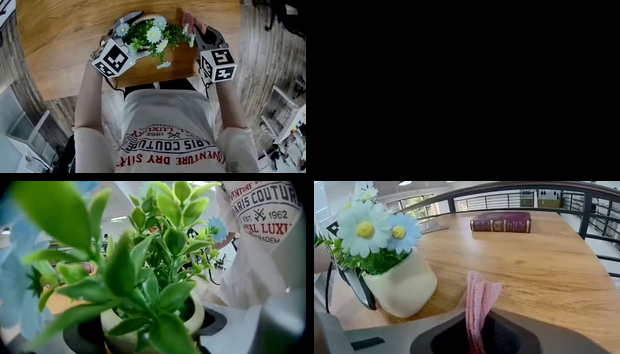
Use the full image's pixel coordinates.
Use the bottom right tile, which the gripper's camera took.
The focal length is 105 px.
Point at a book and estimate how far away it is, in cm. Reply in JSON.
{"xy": [499, 223], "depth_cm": 35.1}
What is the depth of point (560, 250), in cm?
22.4
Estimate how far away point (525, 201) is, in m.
4.849
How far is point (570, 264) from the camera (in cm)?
18.0
